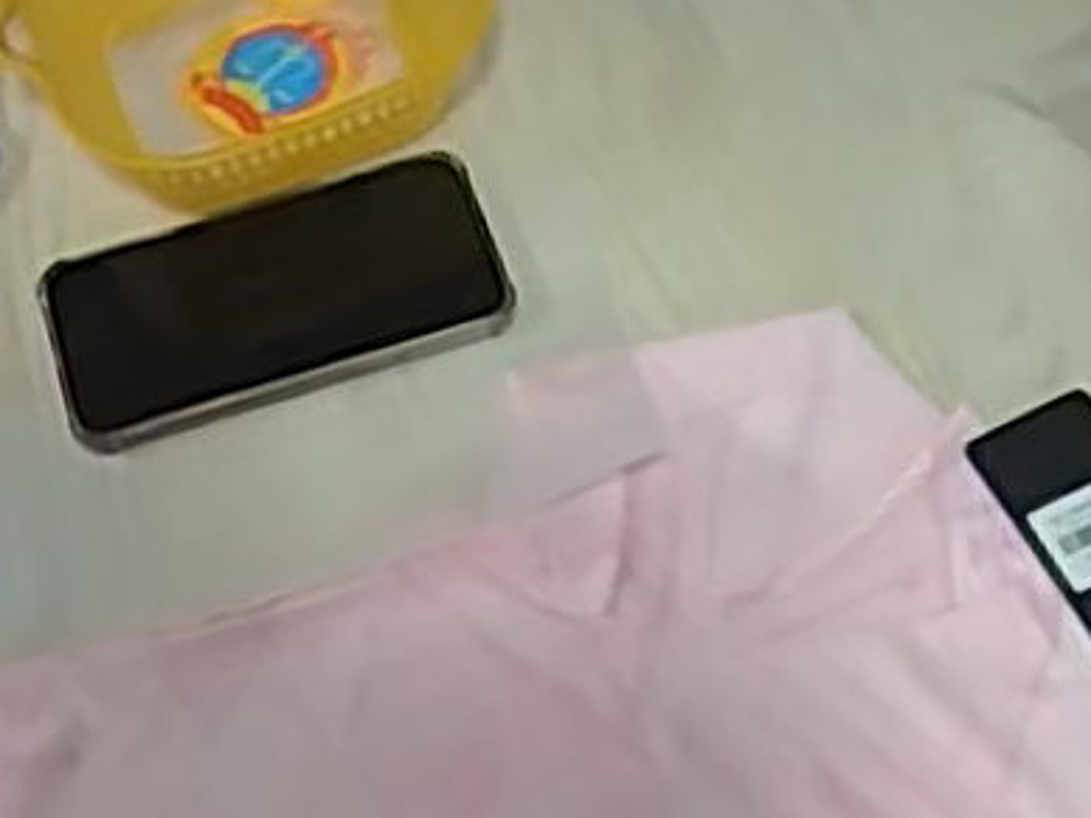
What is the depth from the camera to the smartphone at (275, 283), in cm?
69.2
